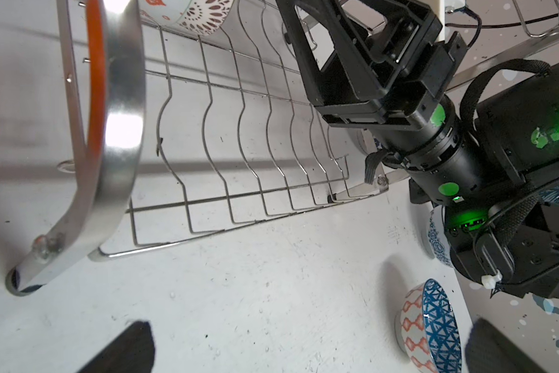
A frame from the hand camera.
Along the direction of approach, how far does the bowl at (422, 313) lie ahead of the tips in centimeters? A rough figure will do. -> 21 cm.
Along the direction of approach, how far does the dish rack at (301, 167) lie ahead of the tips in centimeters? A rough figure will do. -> 28 cm.
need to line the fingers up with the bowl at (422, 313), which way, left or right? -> Right.
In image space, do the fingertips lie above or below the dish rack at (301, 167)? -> Below.
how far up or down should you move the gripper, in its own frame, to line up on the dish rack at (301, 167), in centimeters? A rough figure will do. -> Down: 11 cm.
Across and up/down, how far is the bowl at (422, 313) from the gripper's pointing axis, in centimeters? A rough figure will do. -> Right: 14 cm, down: 26 cm.
